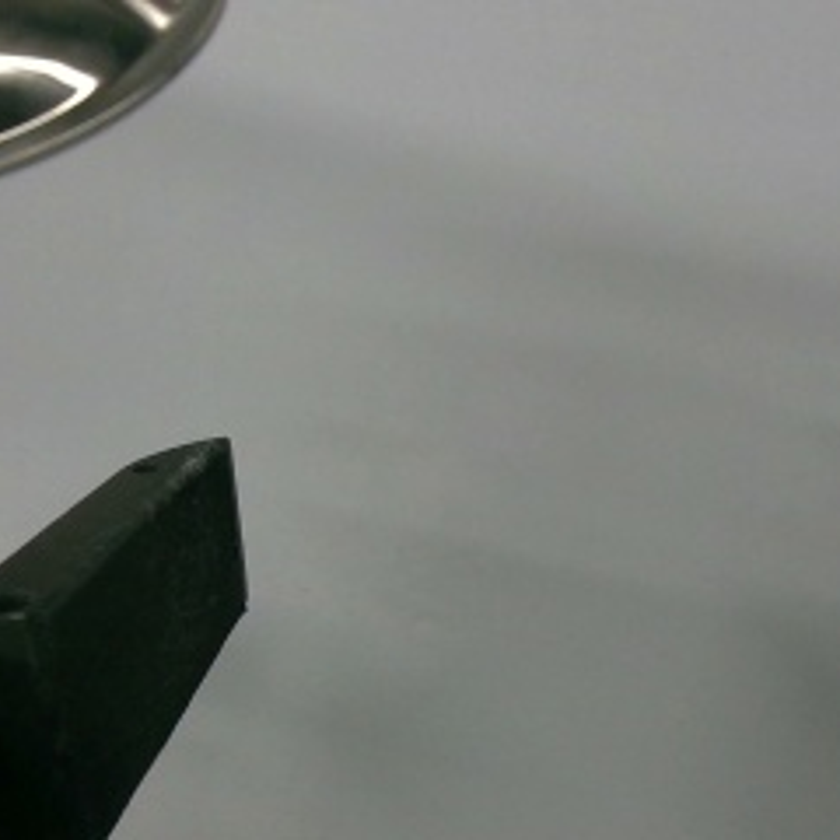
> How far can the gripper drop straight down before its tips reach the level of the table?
16 millimeters
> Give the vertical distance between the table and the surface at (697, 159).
0 millimeters
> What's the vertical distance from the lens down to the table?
117 millimeters
